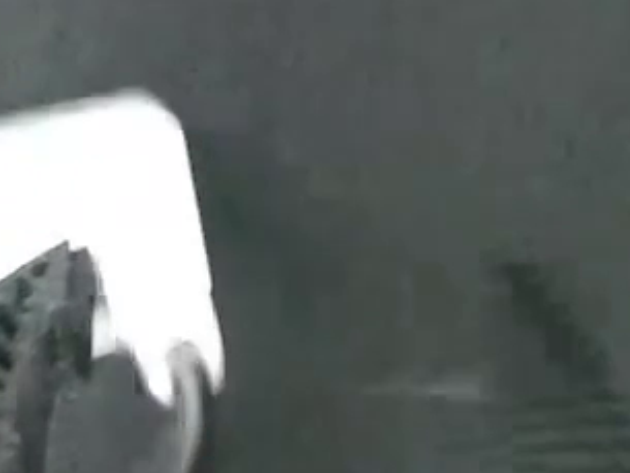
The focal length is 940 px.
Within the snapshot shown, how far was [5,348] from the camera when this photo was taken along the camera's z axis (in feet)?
0.342

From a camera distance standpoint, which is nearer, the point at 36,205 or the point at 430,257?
the point at 36,205

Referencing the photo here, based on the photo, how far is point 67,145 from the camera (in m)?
0.134

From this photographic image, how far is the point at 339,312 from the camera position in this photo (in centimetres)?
15.5

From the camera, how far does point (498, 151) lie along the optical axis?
0.504 ft

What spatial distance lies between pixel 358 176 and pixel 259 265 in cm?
2.1

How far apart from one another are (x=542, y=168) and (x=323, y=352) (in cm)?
4.6

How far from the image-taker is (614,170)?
0.159 metres

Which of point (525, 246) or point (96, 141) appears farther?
point (525, 246)

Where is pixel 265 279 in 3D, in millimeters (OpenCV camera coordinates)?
(-8, 7, 150)

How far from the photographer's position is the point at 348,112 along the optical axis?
145 millimetres

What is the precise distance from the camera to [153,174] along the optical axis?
0.454 ft

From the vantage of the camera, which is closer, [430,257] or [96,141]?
[96,141]

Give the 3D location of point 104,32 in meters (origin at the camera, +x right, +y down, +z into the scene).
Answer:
(-0.030, -0.030, 0.132)

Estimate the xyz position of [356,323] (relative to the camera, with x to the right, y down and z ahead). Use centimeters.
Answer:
(0.6, 1.4, 15.7)

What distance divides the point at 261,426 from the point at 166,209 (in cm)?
4.2

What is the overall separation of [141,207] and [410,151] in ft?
0.141

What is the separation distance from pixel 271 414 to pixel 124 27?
68 mm

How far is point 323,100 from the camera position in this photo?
0.471 ft

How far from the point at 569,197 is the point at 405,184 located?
27 mm

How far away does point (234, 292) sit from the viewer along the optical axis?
0.150 metres
